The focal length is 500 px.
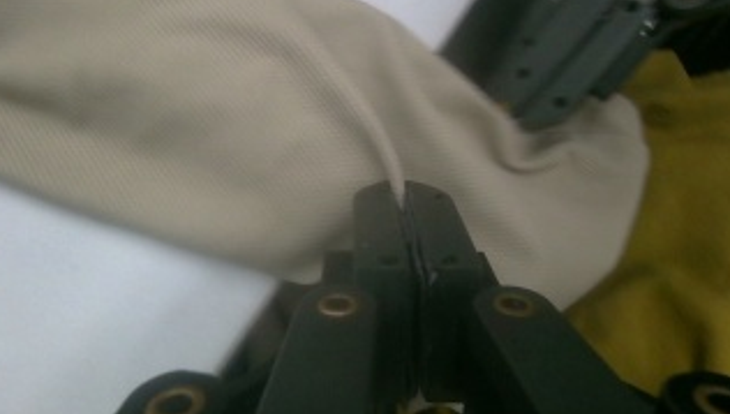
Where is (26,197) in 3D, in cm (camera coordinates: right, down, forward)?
(-6.7, -0.2, 9.7)

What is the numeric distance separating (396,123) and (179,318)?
0.064m

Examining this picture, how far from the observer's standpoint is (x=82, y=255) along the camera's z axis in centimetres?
9.6

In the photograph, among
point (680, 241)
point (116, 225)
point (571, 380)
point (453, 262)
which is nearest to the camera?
point (571, 380)

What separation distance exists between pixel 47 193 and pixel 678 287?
0.202 meters

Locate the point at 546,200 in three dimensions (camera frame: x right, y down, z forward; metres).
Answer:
(0.047, -0.002, 0.133)

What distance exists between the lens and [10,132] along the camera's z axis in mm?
98

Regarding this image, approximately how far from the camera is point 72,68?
0.329ft

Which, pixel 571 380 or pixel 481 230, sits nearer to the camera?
pixel 571 380

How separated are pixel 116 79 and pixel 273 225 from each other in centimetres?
4.4

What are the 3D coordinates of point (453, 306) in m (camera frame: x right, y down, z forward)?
(0.013, 0.015, 0.076)

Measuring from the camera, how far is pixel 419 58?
0.403 ft

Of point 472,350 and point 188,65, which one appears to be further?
point 188,65

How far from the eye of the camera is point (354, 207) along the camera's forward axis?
0.322 ft

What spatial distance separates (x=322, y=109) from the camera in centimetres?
10.9

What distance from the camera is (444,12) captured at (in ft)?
0.526

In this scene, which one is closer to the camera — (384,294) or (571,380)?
(571,380)

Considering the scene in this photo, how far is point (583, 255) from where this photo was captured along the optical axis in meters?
0.132

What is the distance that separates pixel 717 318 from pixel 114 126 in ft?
0.658

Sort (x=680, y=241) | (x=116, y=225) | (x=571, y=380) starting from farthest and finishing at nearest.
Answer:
(x=680, y=241) → (x=116, y=225) → (x=571, y=380)

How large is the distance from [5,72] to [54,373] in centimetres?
6.5

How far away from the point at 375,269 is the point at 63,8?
9.3 centimetres

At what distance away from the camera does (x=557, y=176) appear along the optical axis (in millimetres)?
143
